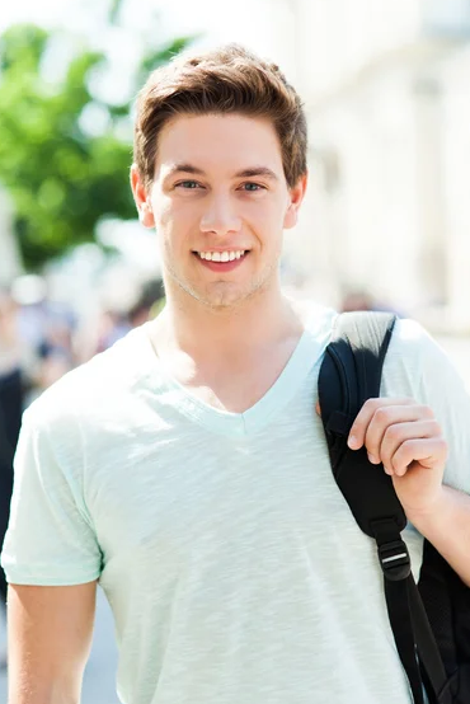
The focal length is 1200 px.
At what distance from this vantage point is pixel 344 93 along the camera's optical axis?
38571mm

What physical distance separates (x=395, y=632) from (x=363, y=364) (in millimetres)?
450

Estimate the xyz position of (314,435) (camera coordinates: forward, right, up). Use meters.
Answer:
(2.03, 0.13, -0.14)

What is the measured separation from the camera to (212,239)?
6.93 ft

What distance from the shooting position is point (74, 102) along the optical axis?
3275cm

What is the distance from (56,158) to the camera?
34.3 m

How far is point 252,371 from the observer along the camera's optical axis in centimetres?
216

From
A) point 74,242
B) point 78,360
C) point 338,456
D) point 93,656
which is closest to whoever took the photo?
point 338,456

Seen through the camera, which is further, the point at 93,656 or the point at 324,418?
the point at 93,656

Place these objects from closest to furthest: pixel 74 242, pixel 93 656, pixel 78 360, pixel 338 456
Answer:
pixel 338 456 < pixel 93 656 < pixel 78 360 < pixel 74 242

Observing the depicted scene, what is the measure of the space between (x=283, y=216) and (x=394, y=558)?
0.66 metres

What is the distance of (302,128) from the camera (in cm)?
231

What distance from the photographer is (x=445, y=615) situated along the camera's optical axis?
82.1 inches

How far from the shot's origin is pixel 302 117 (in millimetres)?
2311

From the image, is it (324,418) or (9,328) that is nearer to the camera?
(324,418)

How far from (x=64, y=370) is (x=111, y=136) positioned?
2368 centimetres

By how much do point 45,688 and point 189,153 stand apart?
969mm

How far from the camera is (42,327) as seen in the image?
63.3 feet

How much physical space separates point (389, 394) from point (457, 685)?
0.51m

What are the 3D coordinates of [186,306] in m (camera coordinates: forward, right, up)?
(2.23, -0.09, 0.08)

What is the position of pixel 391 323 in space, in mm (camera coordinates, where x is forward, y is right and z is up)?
(2104, 274, 50)

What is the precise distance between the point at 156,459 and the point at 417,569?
1.67 ft

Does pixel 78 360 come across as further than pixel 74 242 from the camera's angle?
No
